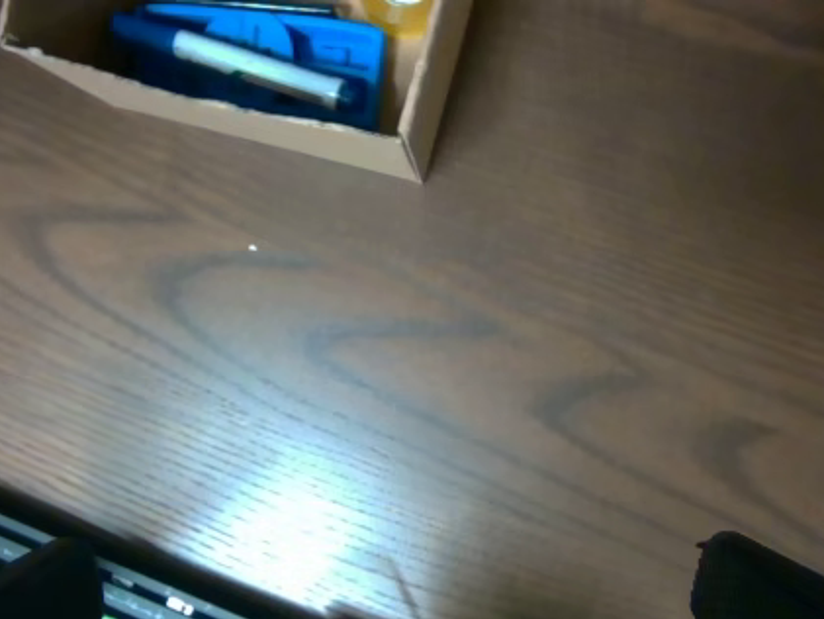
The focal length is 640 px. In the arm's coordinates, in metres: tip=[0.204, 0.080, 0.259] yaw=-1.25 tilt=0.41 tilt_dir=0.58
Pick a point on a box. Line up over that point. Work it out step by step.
Box: at (53, 30)
Spot straight below the gripper: (443, 393)
Offset right in the image ≈ -0.188 m
Offset up in the image ≈ 0.180 m
Image right, in the arm's axes = (cos(yaw), sin(yaw)) = (cos(-1.25), sin(-1.25)) = (0.315, -0.949)
Image up, in the arm's axes = (-sin(yaw), cos(yaw)) = (0.949, 0.315)
Move = offset right * image right + offset up * image up = -0.188 * (0.315, -0.949) + 0.180 * (0.949, 0.315) = (0.112, 0.235) m
New position = tip + move = (0.204, 0.080) + (0.112, 0.235) = (0.316, 0.315) m
Length of the move = sqrt(0.112^2 + 0.235^2) = 0.260 m
Lined up before the move (within 0.02 m)? 0.260 >= 0.02, so no
